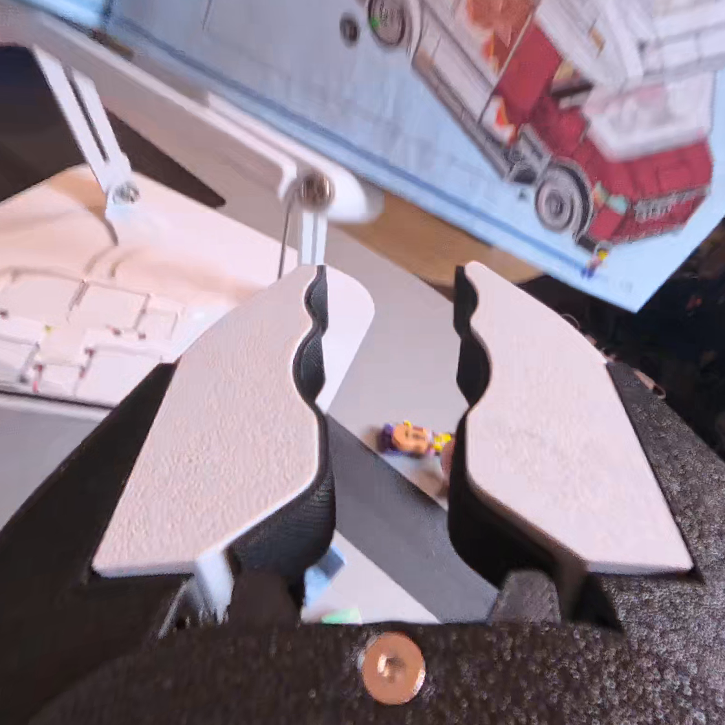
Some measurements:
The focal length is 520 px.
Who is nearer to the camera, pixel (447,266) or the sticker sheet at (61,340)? Looks like pixel (447,266).
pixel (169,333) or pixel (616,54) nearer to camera Pixel (616,54) is nearer the lens.
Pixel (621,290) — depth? The camera is 14.2 cm from pixel (621,290).
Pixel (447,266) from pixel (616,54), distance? Best guess: 7.2 cm.
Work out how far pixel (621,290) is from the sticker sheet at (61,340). My estimate is 25.3 cm.
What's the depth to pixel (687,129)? Looks like 12.0 cm.
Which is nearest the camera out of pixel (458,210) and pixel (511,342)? Pixel (511,342) is closer.
